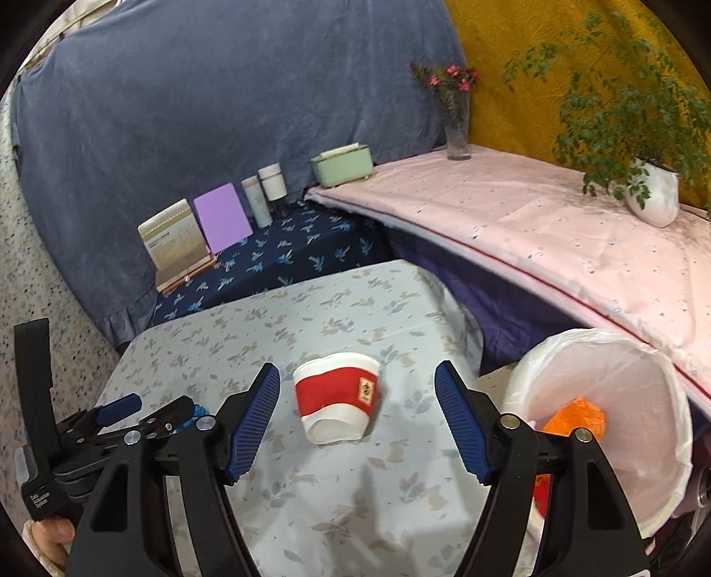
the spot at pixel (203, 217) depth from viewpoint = 824 millimetres
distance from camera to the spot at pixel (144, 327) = 783 millimetres
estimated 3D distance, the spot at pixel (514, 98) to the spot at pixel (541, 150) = 213 millimetres
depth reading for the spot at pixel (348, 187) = 794 millimetres
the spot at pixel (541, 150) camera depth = 719 millimetres
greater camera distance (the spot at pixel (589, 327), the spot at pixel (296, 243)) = the spot at pixel (296, 243)
